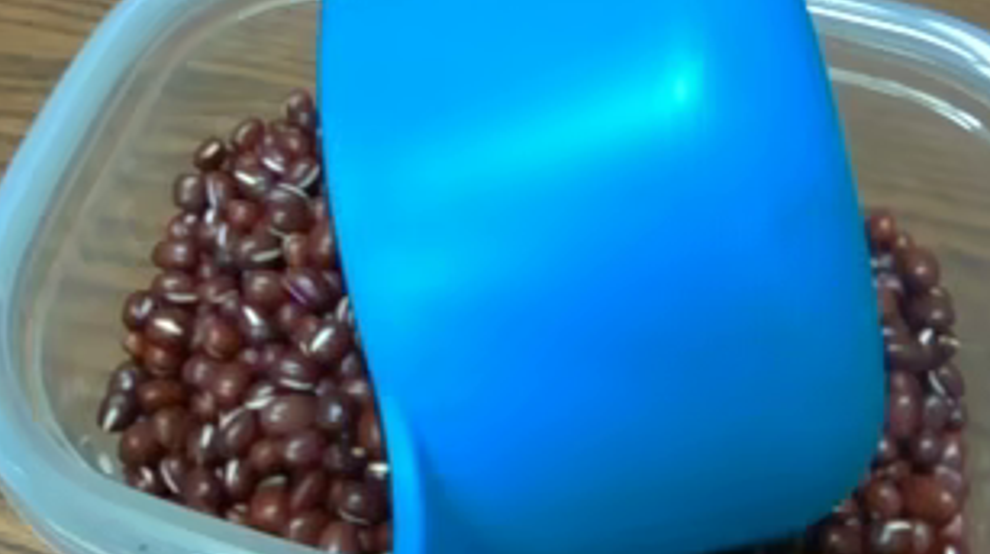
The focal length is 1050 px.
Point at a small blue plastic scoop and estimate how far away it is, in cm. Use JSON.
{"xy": [598, 210], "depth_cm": 10.0}
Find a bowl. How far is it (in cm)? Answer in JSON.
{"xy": [985, 152], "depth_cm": 15.9}
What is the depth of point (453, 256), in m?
0.102
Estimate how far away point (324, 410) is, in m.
0.155
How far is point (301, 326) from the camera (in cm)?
16.1
